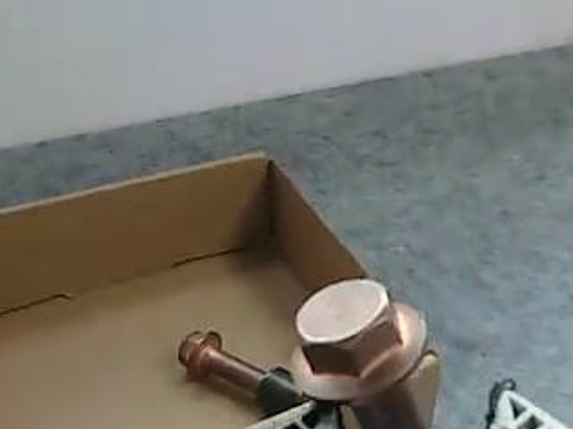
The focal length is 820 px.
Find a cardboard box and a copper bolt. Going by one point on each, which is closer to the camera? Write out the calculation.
Cardboard box: pixel (59, 304), depth ≈ 36.6 cm
Copper bolt: pixel (204, 359), depth ≈ 33.1 cm
Comparison: 33.1 < 36.6
Closer to the camera: copper bolt
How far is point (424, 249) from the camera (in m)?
0.418
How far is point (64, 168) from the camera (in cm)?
45.4
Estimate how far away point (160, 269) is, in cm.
38.7
